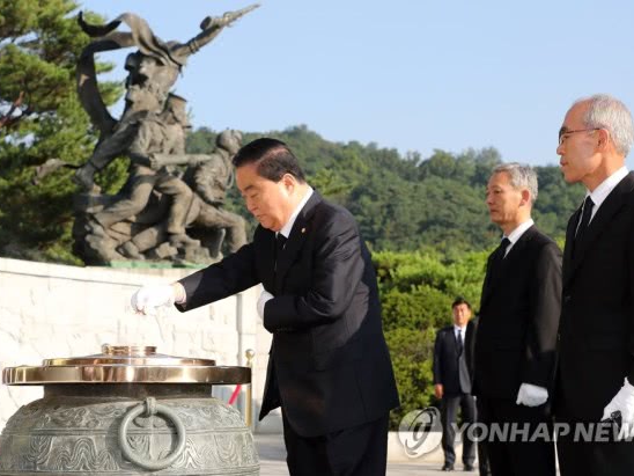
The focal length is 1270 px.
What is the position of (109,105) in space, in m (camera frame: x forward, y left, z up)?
(27.11, 4.45, 2.83)

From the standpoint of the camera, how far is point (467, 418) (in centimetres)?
1180

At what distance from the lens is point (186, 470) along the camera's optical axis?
3.85 m

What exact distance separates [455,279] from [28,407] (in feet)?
50.7

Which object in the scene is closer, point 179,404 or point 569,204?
point 179,404

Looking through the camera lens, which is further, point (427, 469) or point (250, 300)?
point (250, 300)

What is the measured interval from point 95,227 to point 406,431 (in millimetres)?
5133

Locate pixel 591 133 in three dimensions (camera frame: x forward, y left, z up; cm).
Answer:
(408, -88, 33)

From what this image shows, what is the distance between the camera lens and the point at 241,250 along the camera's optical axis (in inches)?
190

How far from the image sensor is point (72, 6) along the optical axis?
2683 cm

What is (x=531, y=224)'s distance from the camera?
5.68 metres

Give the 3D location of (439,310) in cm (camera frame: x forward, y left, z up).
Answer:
(1753, -168, -101)

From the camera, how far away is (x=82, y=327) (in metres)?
13.6

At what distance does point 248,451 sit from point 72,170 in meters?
21.0

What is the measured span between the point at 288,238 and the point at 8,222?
65.7 feet

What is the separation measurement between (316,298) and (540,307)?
1411 millimetres

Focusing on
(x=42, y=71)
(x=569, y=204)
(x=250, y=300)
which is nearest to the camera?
(x=250, y=300)

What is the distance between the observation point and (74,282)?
13.6 metres

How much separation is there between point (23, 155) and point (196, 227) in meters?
8.52

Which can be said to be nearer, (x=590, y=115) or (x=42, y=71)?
(x=590, y=115)

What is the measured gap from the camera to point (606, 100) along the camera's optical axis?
13.5ft

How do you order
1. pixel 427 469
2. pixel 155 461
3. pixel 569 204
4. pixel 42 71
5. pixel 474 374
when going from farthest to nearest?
pixel 569 204 → pixel 42 71 → pixel 427 469 → pixel 474 374 → pixel 155 461

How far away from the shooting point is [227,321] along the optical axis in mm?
15282
